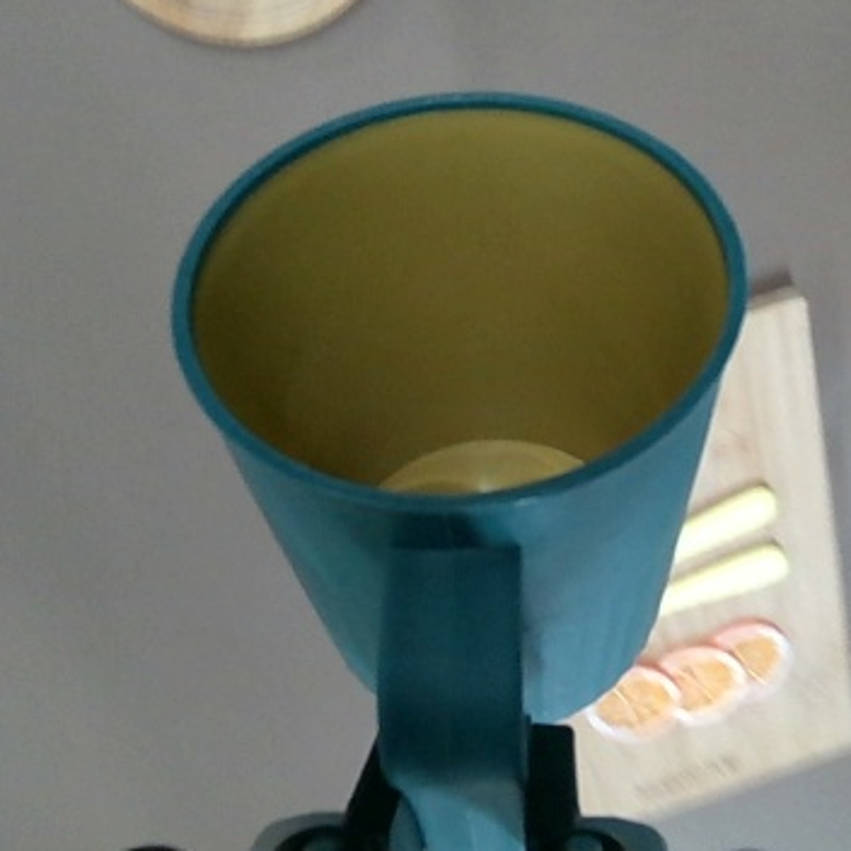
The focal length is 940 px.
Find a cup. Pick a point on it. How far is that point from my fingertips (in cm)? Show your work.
Where the fingertips would meet: pixel (473, 814), depth ≈ 16.4 cm
Cup: pixel (465, 388), depth ≈ 19.4 cm
Ahead = object depth - fingertip depth = 19.4 - 16.4 = 3.0 cm
Right of the fingertips ≈ -0.3 cm
Down from the fingertips ≈ -7.7 cm
Distance = sqrt(ahead^2 + right^2 + down^2) = sqrt(3.0^2 + (-0.3)^2 + (-7.7)^2) = 8.3 cm
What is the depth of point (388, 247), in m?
0.164
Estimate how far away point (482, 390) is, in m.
0.194
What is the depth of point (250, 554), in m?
0.495
